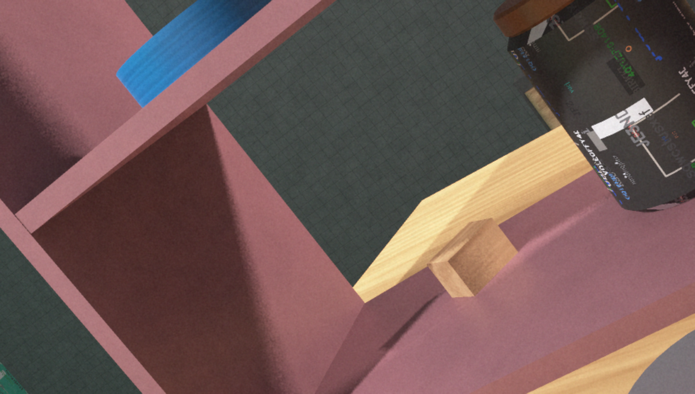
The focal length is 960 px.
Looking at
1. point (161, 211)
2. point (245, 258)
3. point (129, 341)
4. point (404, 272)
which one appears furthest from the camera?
point (404, 272)

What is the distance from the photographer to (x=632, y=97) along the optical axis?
1.569ft

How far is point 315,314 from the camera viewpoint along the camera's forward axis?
683mm

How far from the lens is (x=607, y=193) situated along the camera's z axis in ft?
1.928

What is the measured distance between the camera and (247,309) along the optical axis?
626mm

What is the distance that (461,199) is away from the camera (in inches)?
34.44

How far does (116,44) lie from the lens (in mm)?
664

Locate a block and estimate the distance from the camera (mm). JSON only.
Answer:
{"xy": [472, 258], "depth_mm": 592}

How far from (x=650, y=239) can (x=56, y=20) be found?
0.395 metres

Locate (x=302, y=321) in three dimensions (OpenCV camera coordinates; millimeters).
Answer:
(-32, 86, 667)

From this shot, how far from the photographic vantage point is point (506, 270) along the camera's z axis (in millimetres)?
591

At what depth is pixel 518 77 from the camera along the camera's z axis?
164.8 cm

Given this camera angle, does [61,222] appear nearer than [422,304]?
Yes

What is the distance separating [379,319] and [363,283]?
0.174 metres

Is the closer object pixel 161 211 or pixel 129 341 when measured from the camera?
pixel 129 341

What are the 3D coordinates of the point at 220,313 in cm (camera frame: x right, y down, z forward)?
(-8.0, 7.3, 60.3)

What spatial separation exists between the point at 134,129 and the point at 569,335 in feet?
0.761

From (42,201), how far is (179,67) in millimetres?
109
